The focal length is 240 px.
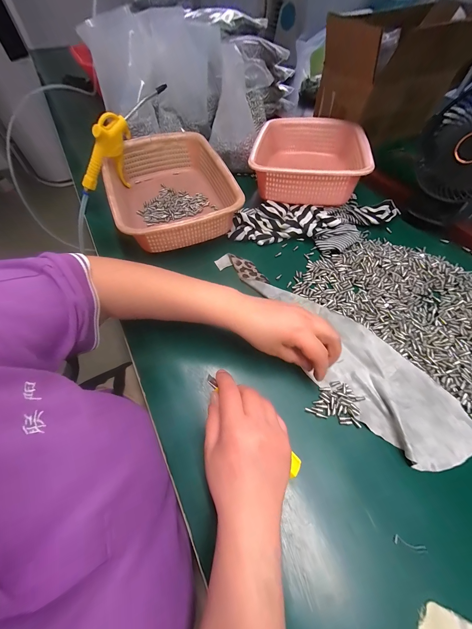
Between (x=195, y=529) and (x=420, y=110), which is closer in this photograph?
(x=195, y=529)

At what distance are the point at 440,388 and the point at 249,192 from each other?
0.568 m

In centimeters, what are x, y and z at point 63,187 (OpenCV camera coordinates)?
(-157.3, -116.0, 218.8)

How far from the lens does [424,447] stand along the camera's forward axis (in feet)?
0.895

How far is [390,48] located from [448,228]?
0.402m

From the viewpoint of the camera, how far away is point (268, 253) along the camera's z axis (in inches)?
17.45

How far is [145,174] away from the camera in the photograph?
1.807 feet

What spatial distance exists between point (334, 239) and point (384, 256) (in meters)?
0.090

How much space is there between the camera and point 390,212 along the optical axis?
0.475m

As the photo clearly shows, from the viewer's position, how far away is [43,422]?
0.628ft

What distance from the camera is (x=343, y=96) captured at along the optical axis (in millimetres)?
551

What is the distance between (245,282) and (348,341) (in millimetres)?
183

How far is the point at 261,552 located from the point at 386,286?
37.9cm

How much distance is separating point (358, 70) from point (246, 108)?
25.0 cm

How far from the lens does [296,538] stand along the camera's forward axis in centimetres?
23.4

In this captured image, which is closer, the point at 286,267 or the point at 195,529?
the point at 195,529

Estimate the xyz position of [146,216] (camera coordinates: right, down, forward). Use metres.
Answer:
(-0.186, -0.202, 0.495)

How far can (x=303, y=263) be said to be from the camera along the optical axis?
0.430 metres

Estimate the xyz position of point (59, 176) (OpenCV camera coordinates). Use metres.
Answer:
(-1.493, -1.165, 2.025)

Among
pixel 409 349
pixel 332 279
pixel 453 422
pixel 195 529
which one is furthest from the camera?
pixel 332 279

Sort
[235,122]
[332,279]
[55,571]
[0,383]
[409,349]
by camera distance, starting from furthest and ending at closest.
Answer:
1. [235,122]
2. [332,279]
3. [409,349]
4. [0,383]
5. [55,571]

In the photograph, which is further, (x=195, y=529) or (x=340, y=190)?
(x=340, y=190)

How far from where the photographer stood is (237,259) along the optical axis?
1.379 ft
